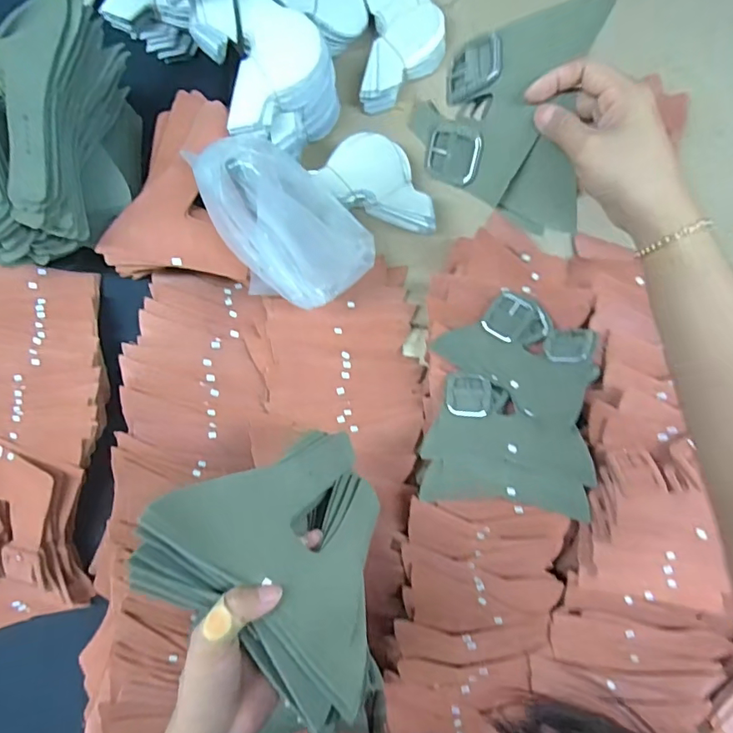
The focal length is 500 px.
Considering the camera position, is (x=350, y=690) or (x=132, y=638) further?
(x=132, y=638)

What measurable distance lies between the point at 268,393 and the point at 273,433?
0.148 ft

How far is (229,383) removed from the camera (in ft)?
1.787

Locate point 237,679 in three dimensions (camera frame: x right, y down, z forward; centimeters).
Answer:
(-8.1, 19.5, 30.4)

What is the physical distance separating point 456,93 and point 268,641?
1.378 ft

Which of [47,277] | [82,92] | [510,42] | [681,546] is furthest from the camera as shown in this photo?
[47,277]

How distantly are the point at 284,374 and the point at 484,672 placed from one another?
1.235 feet

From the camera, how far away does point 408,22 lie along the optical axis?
595 mm

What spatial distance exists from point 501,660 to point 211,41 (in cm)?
69.8

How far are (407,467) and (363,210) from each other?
1.004 feet

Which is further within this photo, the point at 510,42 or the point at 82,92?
the point at 82,92

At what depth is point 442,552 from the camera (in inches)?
20.37

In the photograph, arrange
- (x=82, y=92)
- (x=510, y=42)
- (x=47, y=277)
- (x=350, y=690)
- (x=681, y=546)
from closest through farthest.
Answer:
(x=350, y=690) → (x=510, y=42) → (x=82, y=92) → (x=681, y=546) → (x=47, y=277)

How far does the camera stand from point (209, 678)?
29.3 centimetres

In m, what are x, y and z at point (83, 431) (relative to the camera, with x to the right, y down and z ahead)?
(-0.290, 0.067, 0.498)

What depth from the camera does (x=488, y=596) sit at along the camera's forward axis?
1.691ft

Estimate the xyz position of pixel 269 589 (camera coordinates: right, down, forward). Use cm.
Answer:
(-6.2, 14.1, 30.9)

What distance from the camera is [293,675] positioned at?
0.301 metres

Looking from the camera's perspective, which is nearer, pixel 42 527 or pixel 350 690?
pixel 350 690

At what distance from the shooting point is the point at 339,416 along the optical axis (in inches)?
22.02

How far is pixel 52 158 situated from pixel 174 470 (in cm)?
30.9

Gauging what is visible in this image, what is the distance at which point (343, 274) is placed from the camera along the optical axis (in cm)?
51.4

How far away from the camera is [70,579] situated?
1.674 ft
